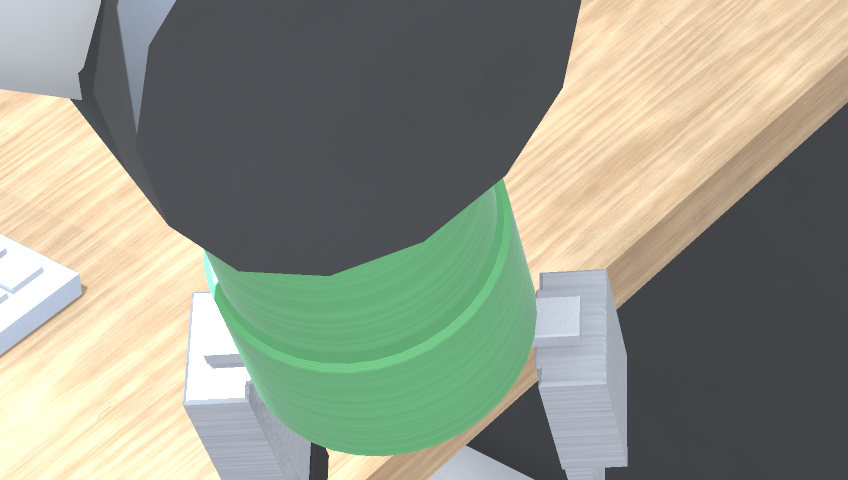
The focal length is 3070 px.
Measured from the camera, pixel (206,84) is 603mm away.
Pixel (115,173) has a depth from the camera of 1224mm.
Of the two, pixel (103,447) and pixel (751,62), the farther is pixel (751,62).
Between pixel (14,319) and pixel (751,62), the distance is 334mm.
Of pixel (533,19) and pixel (820,93), the camera is farther from pixel (820,93).
